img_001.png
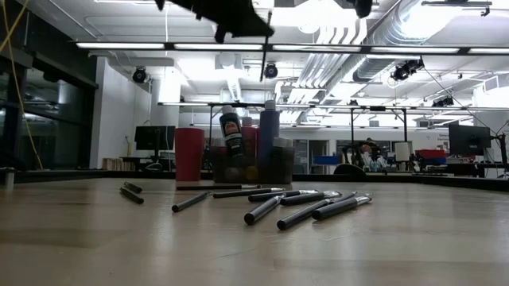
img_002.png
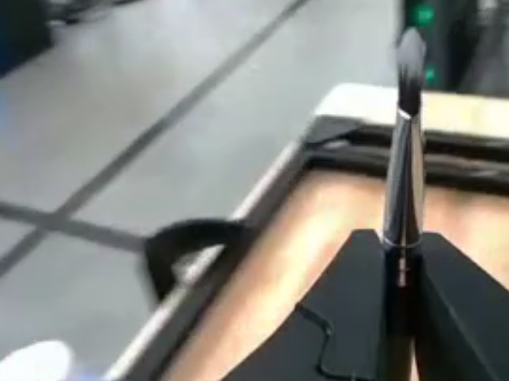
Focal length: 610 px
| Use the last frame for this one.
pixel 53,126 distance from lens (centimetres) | 273 |
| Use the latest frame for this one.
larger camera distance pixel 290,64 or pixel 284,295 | pixel 290,64 |
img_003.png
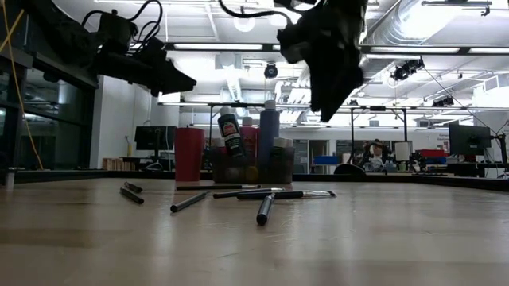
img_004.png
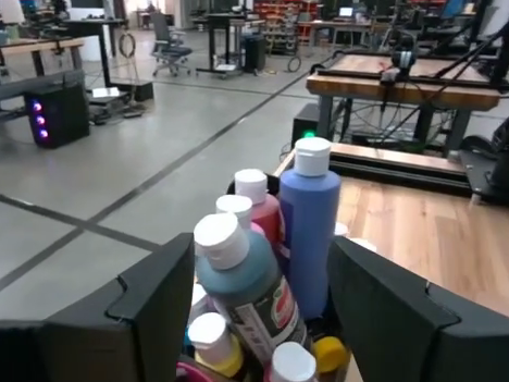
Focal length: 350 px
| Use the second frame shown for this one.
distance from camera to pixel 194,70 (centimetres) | 297 |
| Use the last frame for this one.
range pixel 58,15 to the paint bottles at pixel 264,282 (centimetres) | 419 |
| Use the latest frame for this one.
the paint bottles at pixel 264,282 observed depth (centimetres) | 21 |
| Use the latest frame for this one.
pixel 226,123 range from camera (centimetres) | 383 |
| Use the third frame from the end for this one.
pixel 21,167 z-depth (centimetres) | 249 |
